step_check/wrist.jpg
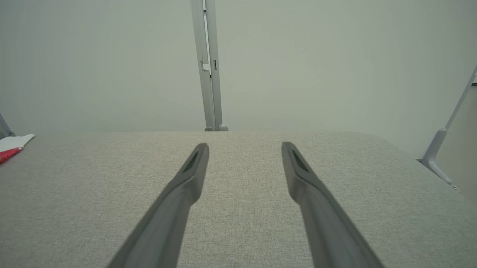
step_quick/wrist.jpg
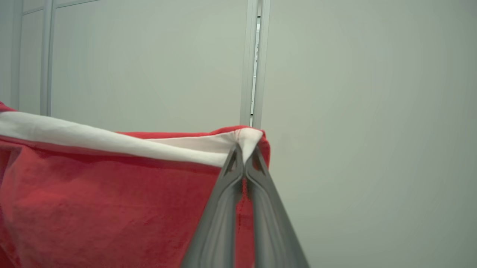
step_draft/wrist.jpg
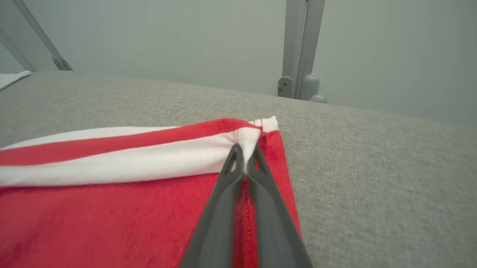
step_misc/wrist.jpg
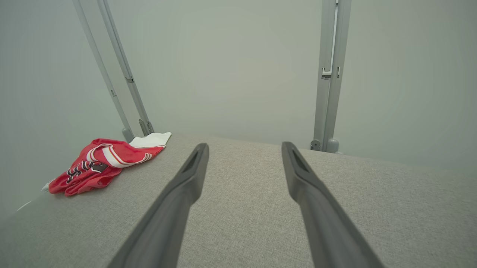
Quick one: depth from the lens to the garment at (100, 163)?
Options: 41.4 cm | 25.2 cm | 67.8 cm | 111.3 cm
41.4 cm

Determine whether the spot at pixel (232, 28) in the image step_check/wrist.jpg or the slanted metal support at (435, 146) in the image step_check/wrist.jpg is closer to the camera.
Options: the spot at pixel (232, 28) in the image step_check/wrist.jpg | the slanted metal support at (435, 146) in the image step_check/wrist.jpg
the spot at pixel (232, 28) in the image step_check/wrist.jpg

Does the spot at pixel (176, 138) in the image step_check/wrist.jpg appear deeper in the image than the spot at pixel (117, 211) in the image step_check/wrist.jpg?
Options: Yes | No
Yes

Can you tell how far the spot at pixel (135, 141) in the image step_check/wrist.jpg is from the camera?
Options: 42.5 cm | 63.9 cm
42.5 cm

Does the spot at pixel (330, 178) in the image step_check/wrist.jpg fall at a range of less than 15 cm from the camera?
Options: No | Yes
No

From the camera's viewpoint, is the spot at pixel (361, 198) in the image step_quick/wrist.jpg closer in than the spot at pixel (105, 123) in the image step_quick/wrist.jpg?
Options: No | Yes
Yes

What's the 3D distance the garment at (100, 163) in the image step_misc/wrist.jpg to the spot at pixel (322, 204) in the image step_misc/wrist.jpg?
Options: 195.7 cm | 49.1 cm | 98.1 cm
49.1 cm

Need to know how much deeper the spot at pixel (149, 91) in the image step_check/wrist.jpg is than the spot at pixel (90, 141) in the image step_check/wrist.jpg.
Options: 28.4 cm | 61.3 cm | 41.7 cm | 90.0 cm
28.4 cm

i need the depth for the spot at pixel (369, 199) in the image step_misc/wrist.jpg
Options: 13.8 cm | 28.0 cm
28.0 cm

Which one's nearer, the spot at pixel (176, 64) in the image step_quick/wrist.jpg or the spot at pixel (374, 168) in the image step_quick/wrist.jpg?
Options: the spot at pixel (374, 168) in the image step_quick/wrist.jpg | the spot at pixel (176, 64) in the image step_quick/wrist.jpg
the spot at pixel (374, 168) in the image step_quick/wrist.jpg

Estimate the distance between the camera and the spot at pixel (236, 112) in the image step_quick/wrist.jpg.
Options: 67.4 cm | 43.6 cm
67.4 cm

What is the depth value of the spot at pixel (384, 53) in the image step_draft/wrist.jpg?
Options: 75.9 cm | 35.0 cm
35.0 cm

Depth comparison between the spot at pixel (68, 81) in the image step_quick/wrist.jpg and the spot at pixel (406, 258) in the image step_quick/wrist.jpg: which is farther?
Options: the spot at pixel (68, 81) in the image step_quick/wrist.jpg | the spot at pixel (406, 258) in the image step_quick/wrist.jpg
the spot at pixel (68, 81) in the image step_quick/wrist.jpg

